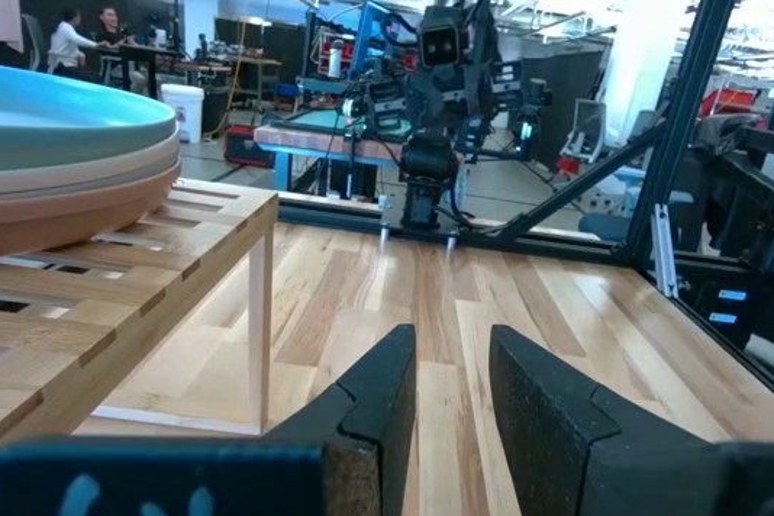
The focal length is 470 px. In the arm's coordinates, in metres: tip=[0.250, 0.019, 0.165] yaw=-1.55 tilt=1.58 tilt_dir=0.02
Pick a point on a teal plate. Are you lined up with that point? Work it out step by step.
Teal plate: at (54, 132)
Spot straight below the gripper: below the picture
Offset right in the picture ≈ -0.126 m
Offset up in the picture ≈ 0.052 m
Picture right, in the arm's axes = (cos(yaw), sin(yaw)) = (cos(-1.55), sin(-1.55)) = (0.021, -1.000)
Picture up, in the arm's axes = (-sin(yaw), cos(yaw)) = (1.000, 0.021)
Move = offset right × picture right + offset up × picture up = -0.126 × (0.021, -1.000) + 0.052 × (1.000, 0.021) = (0.049, 0.127) m
Goal = tip + move = (0.250, 0.019) + (0.049, 0.127) = (0.299, 0.146) m
Length of the move = √(0.049² + 0.127²) = 0.136 m
Lined up (within 0.02 m)? 0.136 ≥ 0.02, so no
